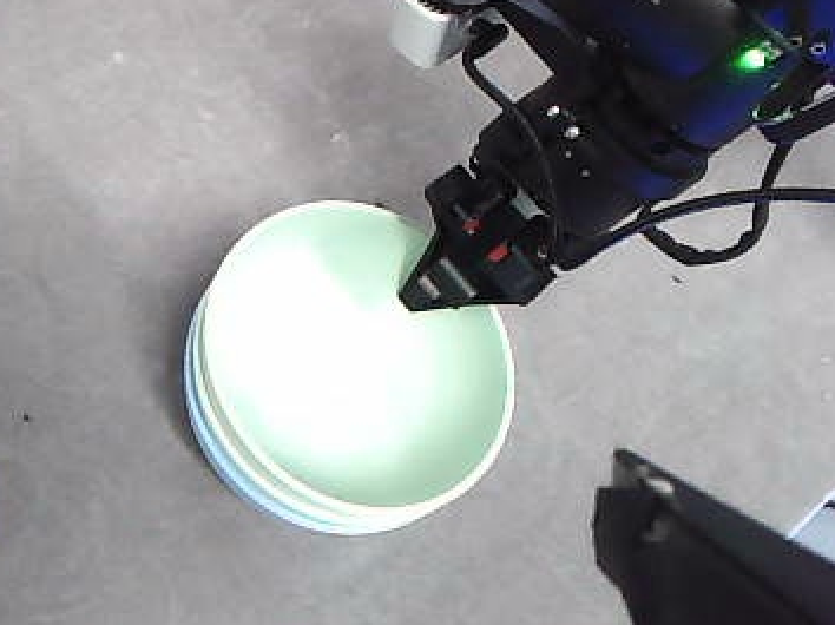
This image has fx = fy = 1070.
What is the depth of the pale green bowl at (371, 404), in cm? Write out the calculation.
Physical size ≈ 15.1 cm
Opposite edges: (234, 245), (463, 489)
Size in pixels = √((463 - 234)² + (489 - 245)²) = 335 px
Depth = focal length × physical size / size in pixels = 1070 × 15.1 / 335 = 48.2 cm
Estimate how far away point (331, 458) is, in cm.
50.0
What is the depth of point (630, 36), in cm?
35.5
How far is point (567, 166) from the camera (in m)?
0.403
